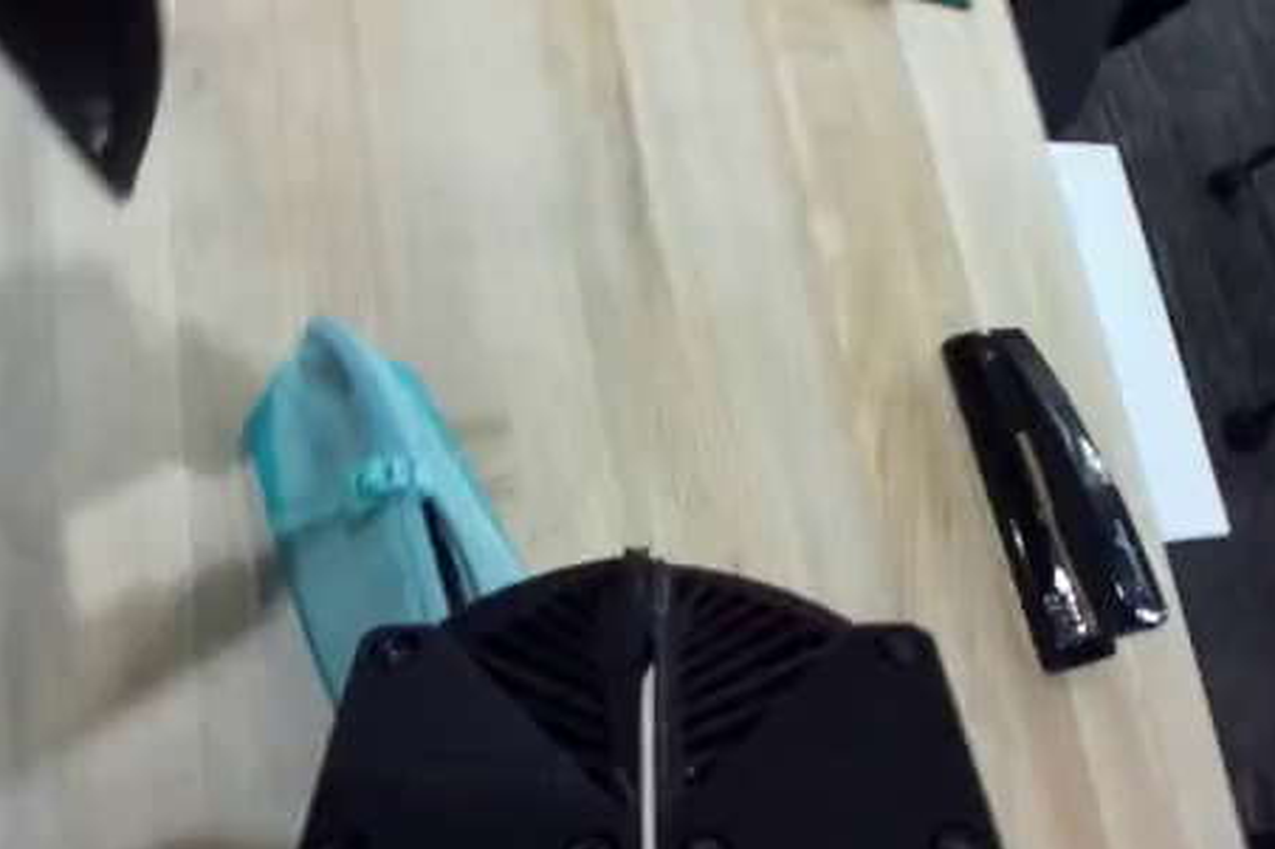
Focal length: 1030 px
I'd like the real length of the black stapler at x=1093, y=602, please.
Maybe 17.3cm.
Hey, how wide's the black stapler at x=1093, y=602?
The black stapler at x=1093, y=602: about 5.8cm.
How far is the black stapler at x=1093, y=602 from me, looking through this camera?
It's roughly 50.1cm from the lens.
